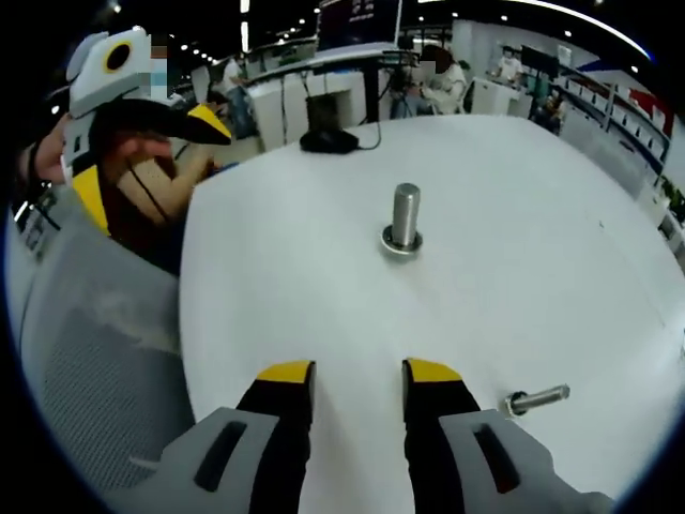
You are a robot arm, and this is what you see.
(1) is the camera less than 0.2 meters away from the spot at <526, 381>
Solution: yes
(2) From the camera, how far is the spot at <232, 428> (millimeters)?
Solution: 50 millimeters
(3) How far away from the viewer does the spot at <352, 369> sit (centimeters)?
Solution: 14.4 centimeters
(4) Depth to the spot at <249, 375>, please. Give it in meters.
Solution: 0.144 meters
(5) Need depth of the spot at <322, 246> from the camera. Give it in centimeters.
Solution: 21.9 centimeters
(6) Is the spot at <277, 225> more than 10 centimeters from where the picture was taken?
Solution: yes
